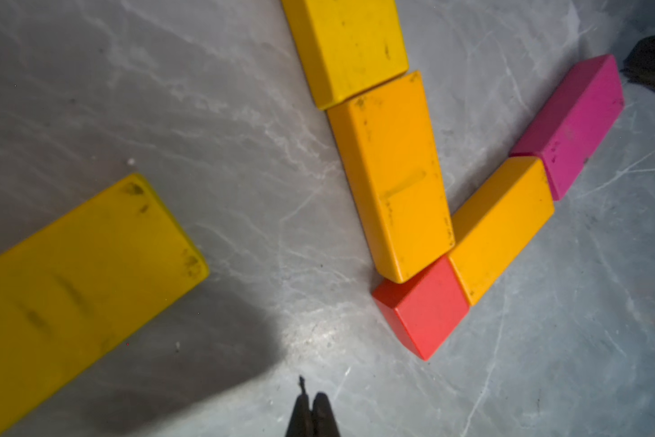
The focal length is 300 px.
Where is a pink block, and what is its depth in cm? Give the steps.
Location: (567, 130)
Edges: (547, 101), (601, 140)
Size in pixels = √((601 − 547)² + (140 − 101)²) = 67 px
Actual size ≈ 3.3 cm
Depth = focal length × actual size ÷ size in pixels = 300 × 3.3 ÷ 67 = 14.8 cm
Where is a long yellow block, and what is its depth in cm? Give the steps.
Location: (382, 123)
Edges: (372, 90), (427, 265)
Size in pixels = √((427 − 372)² + (265 − 90)²) = 183 px
Actual size ≈ 6.1 cm
Depth = focal length × actual size ÷ size in pixels = 300 × 6.1 ÷ 183 = 10.0 cm
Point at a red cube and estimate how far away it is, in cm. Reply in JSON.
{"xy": [424, 306], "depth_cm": 11.6}
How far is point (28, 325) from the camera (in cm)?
6.5
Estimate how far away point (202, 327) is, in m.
0.097
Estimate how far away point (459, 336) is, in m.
0.151
